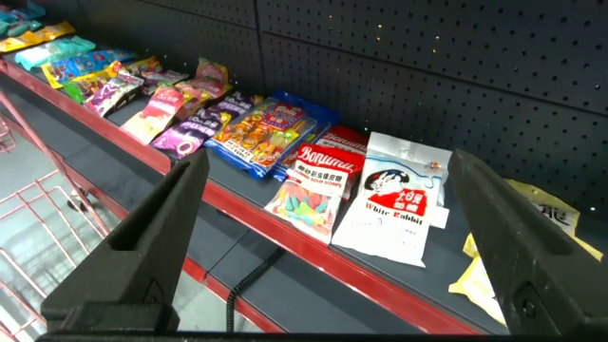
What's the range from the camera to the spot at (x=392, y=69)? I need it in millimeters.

581

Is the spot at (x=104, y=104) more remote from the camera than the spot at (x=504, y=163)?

Yes.

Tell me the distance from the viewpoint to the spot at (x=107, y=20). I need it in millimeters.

1026

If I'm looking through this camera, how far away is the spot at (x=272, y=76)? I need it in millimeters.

763

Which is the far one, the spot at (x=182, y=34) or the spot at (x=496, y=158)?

spot at (x=182, y=34)

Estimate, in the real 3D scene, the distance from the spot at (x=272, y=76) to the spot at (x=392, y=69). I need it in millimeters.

308

